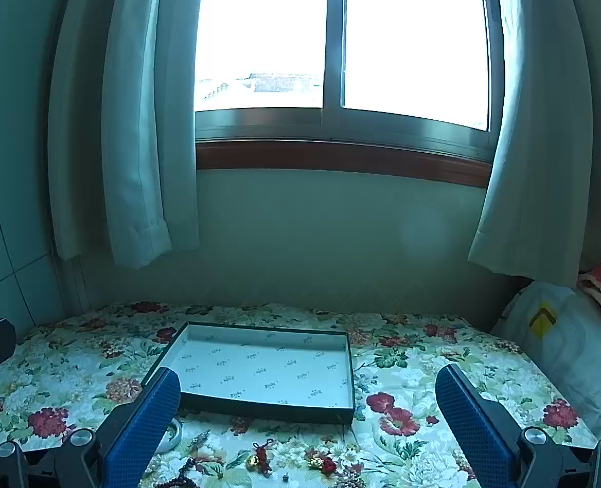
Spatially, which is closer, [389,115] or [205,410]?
[205,410]

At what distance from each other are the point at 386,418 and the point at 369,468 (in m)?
0.101

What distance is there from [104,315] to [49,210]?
15.35 inches

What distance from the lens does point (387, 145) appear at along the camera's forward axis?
77.8 cm

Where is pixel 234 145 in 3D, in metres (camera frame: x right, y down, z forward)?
(-0.162, -0.247, 0.751)

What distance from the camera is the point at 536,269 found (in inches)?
24.58

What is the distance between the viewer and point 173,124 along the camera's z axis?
2.101 feet

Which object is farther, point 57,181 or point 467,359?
point 57,181

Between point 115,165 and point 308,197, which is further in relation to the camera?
point 308,197

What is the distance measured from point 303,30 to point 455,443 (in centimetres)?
104.2

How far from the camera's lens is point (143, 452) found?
73 millimetres

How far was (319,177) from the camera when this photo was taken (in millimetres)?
775

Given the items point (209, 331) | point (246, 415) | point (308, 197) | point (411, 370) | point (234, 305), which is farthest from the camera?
point (234, 305)

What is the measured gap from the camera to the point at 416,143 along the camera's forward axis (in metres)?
0.835

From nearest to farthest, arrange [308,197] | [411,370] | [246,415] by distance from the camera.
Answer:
1. [246,415]
2. [411,370]
3. [308,197]

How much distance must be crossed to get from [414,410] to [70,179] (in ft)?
3.003

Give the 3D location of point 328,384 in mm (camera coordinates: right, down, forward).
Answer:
(47, 234, 489)

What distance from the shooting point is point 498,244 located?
62.0cm

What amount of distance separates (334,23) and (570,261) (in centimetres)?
88.7

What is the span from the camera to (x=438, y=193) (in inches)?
30.50

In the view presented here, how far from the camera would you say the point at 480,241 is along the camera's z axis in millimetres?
647

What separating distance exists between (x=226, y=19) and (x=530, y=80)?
84.4cm

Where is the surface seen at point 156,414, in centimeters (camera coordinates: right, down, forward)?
(-4.9, 5.5, 8.6)
